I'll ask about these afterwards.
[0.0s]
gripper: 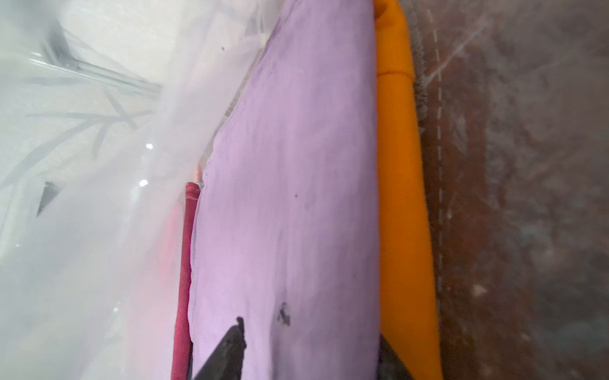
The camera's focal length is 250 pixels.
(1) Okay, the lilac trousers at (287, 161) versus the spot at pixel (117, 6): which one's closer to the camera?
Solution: The lilac trousers at (287, 161)
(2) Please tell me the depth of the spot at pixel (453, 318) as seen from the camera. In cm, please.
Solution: Around 9.7 cm
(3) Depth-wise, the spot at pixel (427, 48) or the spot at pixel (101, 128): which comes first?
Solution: The spot at pixel (427, 48)
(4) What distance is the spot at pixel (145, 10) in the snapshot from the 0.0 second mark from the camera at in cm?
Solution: Around 51.5 cm
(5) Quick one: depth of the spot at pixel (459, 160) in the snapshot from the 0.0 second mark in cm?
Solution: Around 10.4 cm
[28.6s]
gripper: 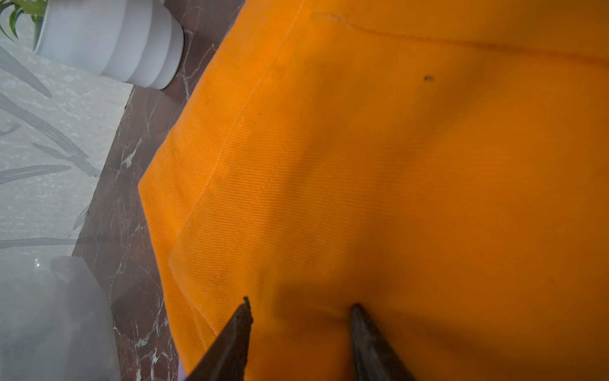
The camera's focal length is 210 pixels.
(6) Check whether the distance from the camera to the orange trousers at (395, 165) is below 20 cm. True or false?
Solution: True
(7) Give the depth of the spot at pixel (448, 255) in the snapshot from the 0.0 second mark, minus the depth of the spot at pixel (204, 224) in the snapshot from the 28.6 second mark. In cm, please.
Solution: -2.7 cm
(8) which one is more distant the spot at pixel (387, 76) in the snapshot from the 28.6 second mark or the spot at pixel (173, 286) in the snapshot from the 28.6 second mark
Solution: The spot at pixel (173, 286) in the snapshot from the 28.6 second mark
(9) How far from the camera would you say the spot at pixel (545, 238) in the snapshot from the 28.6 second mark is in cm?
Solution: Around 6.5 cm
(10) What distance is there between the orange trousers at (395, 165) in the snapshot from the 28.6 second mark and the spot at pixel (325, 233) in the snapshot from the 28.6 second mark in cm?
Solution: Around 4.1 cm
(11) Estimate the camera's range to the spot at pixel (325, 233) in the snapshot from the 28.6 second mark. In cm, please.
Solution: Around 9.8 cm
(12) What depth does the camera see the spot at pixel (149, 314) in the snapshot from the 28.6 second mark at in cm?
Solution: Around 26.2 cm
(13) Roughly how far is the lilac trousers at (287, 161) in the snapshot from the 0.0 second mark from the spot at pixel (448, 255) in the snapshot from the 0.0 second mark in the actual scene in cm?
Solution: Around 7.5 cm
